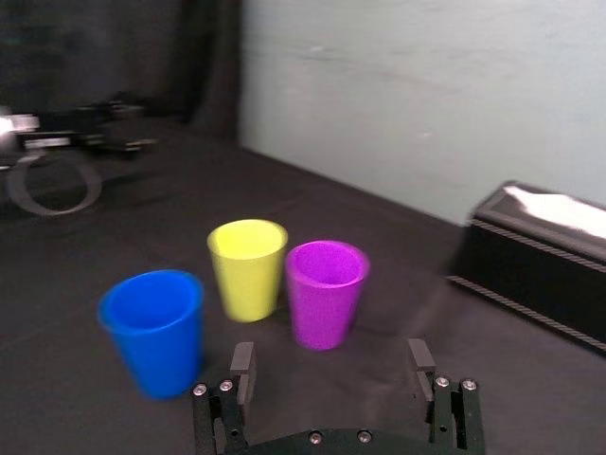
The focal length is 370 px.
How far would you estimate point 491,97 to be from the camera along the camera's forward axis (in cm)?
69.4

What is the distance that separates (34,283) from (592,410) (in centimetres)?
52.8

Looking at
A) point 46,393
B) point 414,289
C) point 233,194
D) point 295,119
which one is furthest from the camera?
point 295,119

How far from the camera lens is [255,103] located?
3.660ft

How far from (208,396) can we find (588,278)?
1.114ft

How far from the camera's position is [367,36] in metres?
0.812

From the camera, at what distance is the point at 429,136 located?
0.800m

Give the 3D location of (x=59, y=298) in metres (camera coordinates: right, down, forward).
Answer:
(-0.249, 0.065, 0.371)

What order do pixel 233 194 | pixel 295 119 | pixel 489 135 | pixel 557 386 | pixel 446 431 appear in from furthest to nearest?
pixel 295 119, pixel 489 135, pixel 233 194, pixel 557 386, pixel 446 431

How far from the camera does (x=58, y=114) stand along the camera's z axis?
450 millimetres

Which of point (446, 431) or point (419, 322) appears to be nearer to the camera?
point (446, 431)

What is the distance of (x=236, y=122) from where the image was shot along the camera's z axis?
1.038 m

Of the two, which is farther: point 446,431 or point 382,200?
point 382,200

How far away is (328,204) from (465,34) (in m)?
0.430

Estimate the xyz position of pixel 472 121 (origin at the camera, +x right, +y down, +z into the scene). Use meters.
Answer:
(0.326, -0.221, 0.732)

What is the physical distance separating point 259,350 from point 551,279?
0.916ft

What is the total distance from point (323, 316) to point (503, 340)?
188 mm

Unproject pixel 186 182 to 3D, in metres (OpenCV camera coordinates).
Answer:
(-0.201, -0.085, 0.619)

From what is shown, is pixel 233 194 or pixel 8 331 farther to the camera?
pixel 233 194

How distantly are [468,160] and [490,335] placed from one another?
49.8 cm

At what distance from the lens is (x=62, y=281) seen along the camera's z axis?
1.287 ft

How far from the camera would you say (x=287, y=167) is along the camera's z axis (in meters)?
0.698

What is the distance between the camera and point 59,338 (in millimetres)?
327
